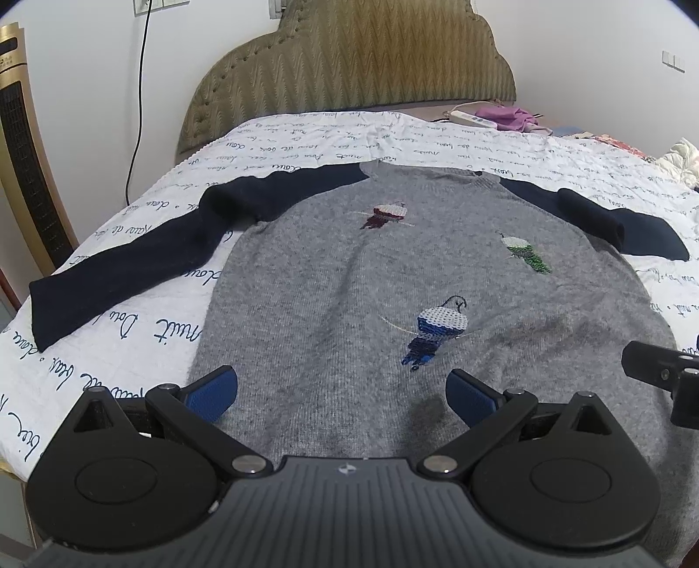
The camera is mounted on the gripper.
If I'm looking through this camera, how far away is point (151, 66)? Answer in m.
Estimated at 0.646 m.

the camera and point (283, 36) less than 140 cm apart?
yes

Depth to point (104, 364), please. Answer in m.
Maybe 0.194 m.

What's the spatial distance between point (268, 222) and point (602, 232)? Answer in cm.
It's about 39.4 cm.

